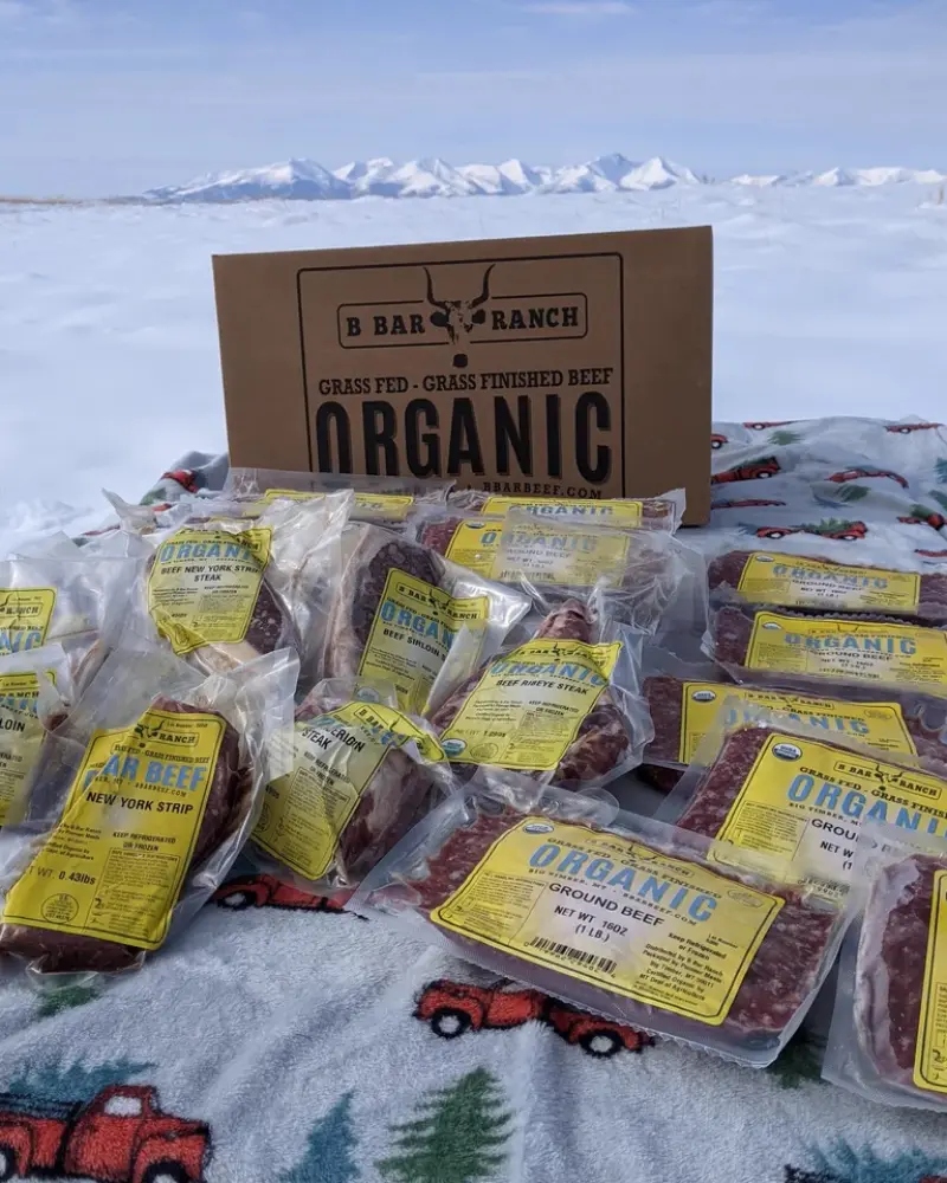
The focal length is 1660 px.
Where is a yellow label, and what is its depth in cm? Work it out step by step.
Location: (613, 916)
Edges: (466, 878), (755, 954)
Apparent size = √((755 - 466)² + (954 - 878)²) = 299 px
Physical size ≈ 12.1 cm
Depth = focal length × physical size / apparent size = 1660 × 12.1 / 299 = 67.2 cm
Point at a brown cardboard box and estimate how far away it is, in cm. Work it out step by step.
Location: (477, 362)
Edges: (221, 355), (708, 369)
Apparent size = √((708 - 221)² + (369 - 355)²) = 487 px
Physical size ≈ 36.7 cm
Depth = focal length × physical size / apparent size = 1660 × 36.7 / 487 = 125.1 cm
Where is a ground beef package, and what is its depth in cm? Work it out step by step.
Location: (610, 916)
Edges: (397, 848), (819, 983)
Apparent size = √((819 - 397)² + (983 - 848)²) = 443 px
Physical size ≈ 18.1 cm
Depth = focal length × physical size / apparent size = 1660 × 18.1 / 443 = 67.8 cm
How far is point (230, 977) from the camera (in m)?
0.70
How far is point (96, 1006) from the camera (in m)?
0.68
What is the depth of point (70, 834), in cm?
73.4
